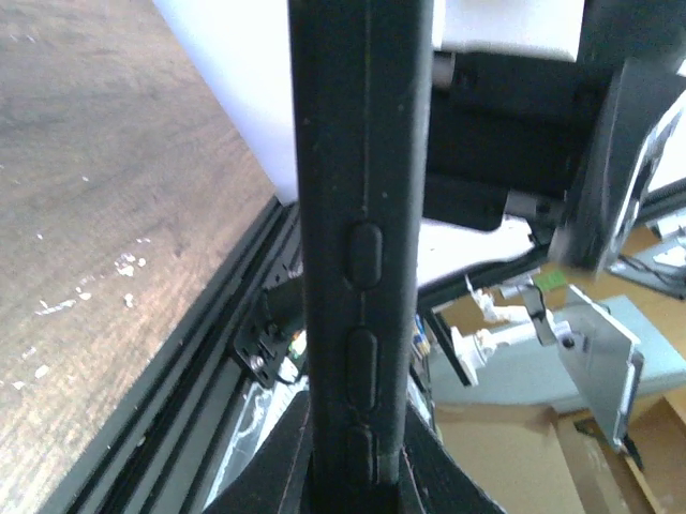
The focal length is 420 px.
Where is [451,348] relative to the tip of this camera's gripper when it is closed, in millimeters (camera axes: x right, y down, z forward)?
(337, 250, 1262)

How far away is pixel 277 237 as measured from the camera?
0.63 metres

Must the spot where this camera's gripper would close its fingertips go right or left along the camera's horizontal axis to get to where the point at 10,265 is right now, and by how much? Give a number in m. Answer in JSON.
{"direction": "left", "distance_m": 0.220}

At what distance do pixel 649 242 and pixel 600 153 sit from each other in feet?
2.59

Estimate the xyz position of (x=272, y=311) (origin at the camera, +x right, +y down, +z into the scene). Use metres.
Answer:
(-0.087, 0.059, 0.492)

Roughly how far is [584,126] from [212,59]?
668 millimetres

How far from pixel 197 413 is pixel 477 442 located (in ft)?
10.74

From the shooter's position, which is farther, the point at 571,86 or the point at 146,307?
the point at 146,307

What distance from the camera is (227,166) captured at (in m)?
0.59

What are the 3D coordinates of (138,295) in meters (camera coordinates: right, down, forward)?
(-0.177, 0.029, 0.354)

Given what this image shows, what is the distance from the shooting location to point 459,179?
16.9cm

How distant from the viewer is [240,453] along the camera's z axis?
37.6 centimetres

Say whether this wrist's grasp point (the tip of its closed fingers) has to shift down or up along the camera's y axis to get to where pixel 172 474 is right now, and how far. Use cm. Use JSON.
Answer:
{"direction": "down", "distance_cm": 12.4}

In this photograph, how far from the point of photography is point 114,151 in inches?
15.71

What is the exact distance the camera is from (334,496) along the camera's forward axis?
53mm

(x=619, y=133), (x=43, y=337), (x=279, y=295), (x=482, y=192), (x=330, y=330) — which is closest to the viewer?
(x=330, y=330)

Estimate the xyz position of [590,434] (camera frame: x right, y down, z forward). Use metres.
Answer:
(1.911, 1.367, 3.270)

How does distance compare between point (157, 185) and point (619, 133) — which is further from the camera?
point (157, 185)

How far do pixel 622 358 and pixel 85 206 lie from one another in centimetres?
76.9

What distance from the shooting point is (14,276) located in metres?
0.27

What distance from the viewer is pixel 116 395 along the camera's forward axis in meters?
0.30

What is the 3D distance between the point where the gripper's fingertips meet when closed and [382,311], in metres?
0.05

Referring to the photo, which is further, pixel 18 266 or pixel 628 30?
pixel 18 266

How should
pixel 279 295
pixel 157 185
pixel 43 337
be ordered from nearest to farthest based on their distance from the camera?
pixel 43 337, pixel 157 185, pixel 279 295

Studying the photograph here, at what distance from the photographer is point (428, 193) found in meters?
0.17

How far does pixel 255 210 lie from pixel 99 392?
0.36 metres
